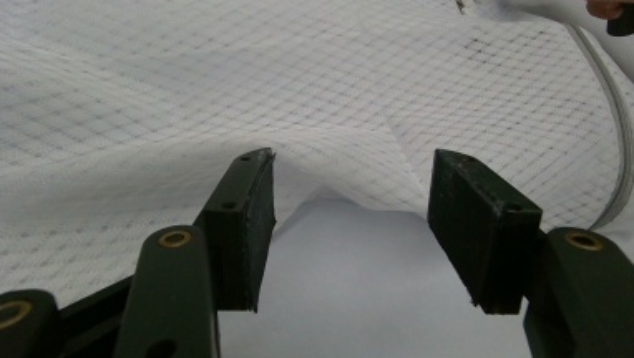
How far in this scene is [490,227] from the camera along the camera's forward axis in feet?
0.25

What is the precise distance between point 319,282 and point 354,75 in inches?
4.79

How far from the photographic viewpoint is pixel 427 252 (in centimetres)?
17.9

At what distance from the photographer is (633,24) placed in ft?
0.99

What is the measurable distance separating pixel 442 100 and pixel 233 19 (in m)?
0.13

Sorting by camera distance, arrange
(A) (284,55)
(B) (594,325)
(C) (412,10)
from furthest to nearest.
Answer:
(C) (412,10) > (A) (284,55) > (B) (594,325)

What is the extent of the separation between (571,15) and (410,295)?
0.36 meters

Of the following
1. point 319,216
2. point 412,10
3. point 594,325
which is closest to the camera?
point 594,325

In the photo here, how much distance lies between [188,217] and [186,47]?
8.9 cm

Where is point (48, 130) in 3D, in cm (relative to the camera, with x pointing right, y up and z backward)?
(-11.0, 2.0, -14.7)

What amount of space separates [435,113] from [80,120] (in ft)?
0.60

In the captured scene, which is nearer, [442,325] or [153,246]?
[153,246]

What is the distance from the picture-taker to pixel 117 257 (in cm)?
13.8

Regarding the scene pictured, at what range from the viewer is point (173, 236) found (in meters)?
0.07

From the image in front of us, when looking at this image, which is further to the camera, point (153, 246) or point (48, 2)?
point (48, 2)

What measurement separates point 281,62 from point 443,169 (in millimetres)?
130

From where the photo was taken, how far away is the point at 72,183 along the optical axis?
14.1 cm

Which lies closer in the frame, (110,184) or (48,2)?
(110,184)

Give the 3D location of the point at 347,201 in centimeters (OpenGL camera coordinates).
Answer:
(1.5, -1.1, -17.5)

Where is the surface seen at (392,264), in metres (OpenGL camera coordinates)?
(0.035, -0.040, -0.170)

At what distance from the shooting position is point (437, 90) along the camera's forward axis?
0.22 meters

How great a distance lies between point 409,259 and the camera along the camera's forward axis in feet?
0.57

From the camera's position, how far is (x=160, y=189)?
5.94 inches
